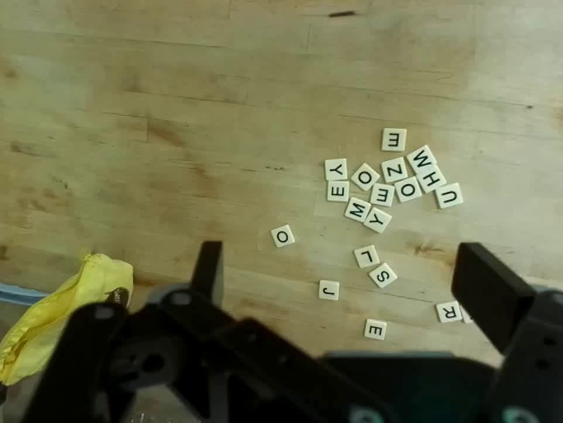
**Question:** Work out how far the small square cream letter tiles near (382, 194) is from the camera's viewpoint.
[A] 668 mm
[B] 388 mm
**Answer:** [B] 388 mm

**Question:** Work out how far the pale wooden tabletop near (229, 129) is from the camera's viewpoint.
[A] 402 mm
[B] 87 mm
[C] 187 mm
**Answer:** [A] 402 mm

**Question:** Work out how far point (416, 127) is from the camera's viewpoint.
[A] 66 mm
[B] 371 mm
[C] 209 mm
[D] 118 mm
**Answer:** [B] 371 mm

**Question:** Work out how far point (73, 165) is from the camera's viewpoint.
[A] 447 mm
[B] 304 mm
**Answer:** [A] 447 mm

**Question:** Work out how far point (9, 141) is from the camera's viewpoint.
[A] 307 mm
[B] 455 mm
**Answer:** [B] 455 mm

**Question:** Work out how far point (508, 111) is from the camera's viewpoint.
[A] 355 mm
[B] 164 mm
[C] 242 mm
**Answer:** [A] 355 mm

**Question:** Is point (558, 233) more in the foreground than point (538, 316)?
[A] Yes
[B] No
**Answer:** [B] No

